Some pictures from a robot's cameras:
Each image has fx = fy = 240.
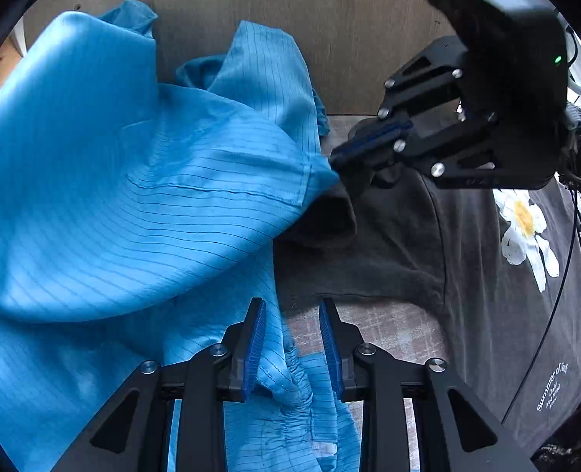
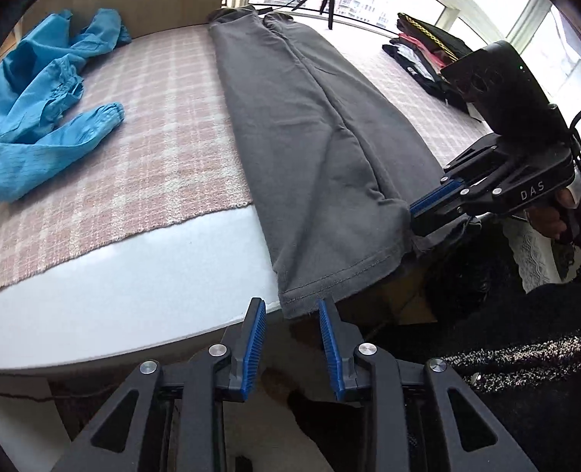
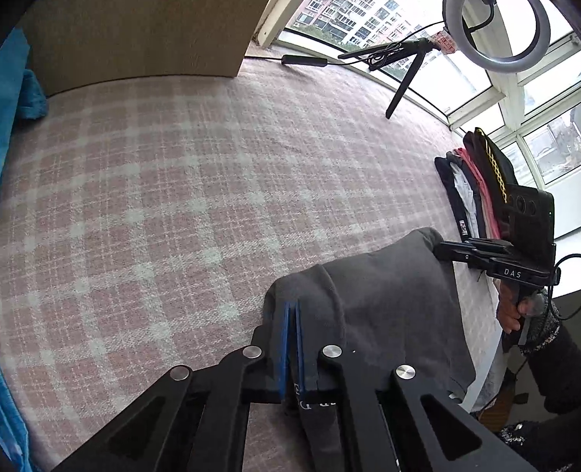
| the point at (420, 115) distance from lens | 20 inches |
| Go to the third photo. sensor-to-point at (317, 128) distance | 10 inches |
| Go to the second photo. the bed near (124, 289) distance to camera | 5 inches |
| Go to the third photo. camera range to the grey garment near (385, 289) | 7 inches |
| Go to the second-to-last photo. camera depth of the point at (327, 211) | 7 inches |
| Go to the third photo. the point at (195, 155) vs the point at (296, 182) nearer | the point at (195, 155) |
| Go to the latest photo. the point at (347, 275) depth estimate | 7 inches |
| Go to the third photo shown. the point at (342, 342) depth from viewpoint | 6 inches |
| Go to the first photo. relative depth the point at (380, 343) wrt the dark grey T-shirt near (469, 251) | -1 inch |
